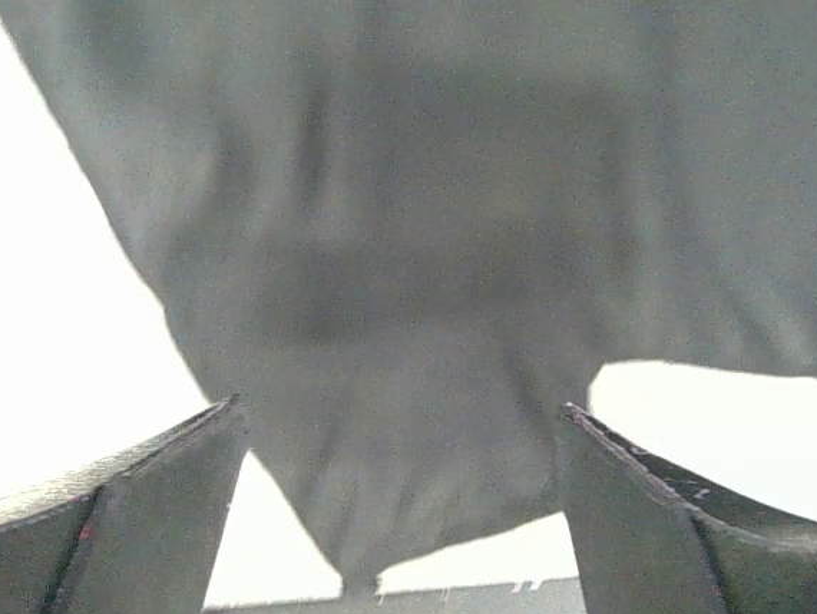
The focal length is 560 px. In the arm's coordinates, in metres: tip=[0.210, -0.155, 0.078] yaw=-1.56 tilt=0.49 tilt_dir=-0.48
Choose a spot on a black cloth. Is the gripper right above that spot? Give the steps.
Black cloth: pixel (402, 215)
Going straight down, the gripper lands at: (361, 316)
Offset right in the picture: about 0.015 m
Offset up in the picture: about 0.037 m
Picture right, in the arm's axes = (cos(yaw), sin(yaw)) = (cos(-1.56), sin(-1.56)) = (0.011, -1.000)
Picture up, in the arm's axes = (-sin(yaw), cos(yaw)) = (1.000, 0.011)
Move = offset right * picture right + offset up * picture up = 0.015 * (0.011, -1.000) + 0.037 * (1.000, 0.011) = (0.037, -0.015) m
Target = tip + move = (0.210, -0.155) + (0.037, -0.015) = (0.247, -0.170) m
Distance to move = sqrt(0.037^2 + (-0.015)^2) = 0.040 m
Lined up (within 0.02 m)? 0.040 >= 0.02, so no
